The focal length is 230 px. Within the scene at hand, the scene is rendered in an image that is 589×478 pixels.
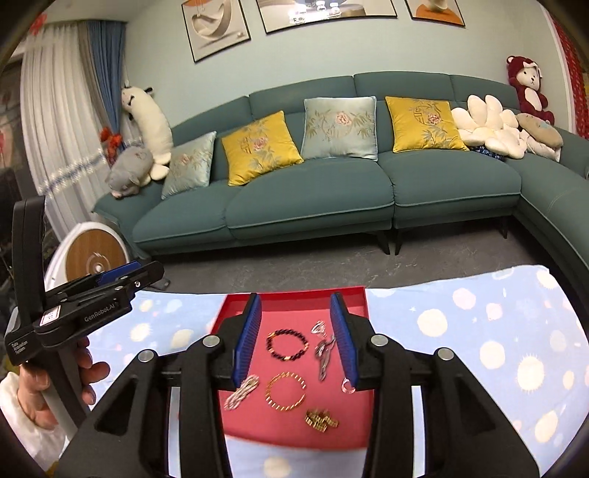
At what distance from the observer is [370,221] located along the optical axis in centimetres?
85.7

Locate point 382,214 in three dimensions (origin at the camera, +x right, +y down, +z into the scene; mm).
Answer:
(339, -94, 826)

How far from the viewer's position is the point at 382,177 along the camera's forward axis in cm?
84.2

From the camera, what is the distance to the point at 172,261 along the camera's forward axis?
1.413 meters

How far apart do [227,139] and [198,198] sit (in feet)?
1.437

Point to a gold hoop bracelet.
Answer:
(286, 391)

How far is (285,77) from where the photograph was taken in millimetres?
1259

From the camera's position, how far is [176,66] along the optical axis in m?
1.256

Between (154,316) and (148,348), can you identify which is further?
(154,316)

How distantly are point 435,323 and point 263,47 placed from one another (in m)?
1.761

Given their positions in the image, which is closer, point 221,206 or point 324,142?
point 221,206

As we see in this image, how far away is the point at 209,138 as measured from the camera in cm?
129.5

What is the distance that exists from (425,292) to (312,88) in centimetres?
135.9

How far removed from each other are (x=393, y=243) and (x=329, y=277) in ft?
1.214

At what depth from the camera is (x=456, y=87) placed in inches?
37.95

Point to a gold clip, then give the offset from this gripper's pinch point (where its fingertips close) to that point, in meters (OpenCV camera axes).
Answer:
(321, 420), offset (0.031, 0.180, 0.075)

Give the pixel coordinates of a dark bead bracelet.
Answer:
[286,345]

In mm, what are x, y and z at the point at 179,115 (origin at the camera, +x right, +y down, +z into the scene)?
(-942, -1012, 1486)

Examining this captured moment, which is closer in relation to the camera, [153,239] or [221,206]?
[221,206]

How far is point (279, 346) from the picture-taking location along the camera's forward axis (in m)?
0.327
